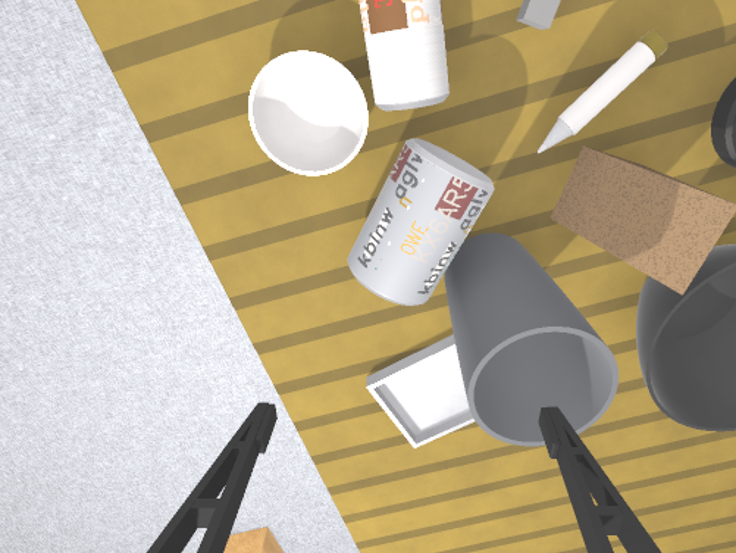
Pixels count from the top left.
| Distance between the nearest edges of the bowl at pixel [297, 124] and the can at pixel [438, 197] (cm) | 2.7 centimeters |
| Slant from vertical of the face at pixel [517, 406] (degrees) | 1 degree |
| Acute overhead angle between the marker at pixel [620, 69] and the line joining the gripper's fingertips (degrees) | 46 degrees |
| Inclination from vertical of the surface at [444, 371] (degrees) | 90 degrees |
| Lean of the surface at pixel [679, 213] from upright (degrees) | 27 degrees |
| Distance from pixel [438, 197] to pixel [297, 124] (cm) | 13.0 centimeters |
